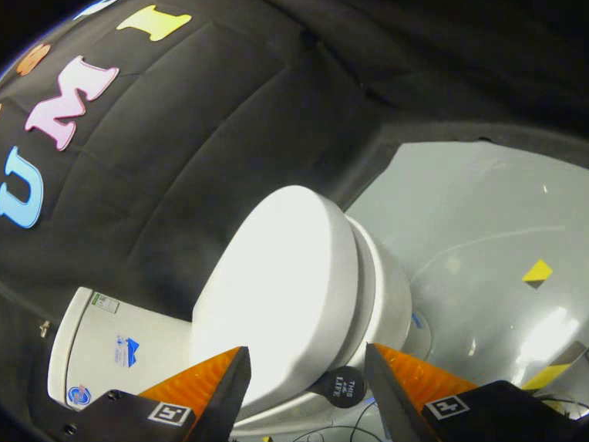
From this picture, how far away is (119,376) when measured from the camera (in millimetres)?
293

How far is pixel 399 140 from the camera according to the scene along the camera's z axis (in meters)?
0.879

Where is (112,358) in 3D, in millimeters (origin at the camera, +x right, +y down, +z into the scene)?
(-362, 285, 320)

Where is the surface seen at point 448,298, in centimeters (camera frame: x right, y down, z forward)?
(32.0, 17.8, 43.1)

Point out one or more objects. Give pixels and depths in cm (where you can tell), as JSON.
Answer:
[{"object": "white tank", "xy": [115, 342], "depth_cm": 36.1}, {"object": "yellow-black marker", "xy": [536, 272]}]

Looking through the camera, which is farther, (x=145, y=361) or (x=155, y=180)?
(x=155, y=180)

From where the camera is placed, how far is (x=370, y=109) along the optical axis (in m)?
0.868

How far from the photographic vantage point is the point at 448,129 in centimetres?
67.6

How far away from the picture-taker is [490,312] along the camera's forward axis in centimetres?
34.4

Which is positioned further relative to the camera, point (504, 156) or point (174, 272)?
point (174, 272)

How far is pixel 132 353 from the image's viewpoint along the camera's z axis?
14.19 inches

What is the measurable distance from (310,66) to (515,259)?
0.891 meters

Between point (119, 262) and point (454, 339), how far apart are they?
3.670 feet

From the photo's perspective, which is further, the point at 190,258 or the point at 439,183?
the point at 190,258

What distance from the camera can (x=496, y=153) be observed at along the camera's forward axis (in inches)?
19.81

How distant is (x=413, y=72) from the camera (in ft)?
1.991

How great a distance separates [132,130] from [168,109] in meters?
0.140

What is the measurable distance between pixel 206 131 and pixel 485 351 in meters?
0.982
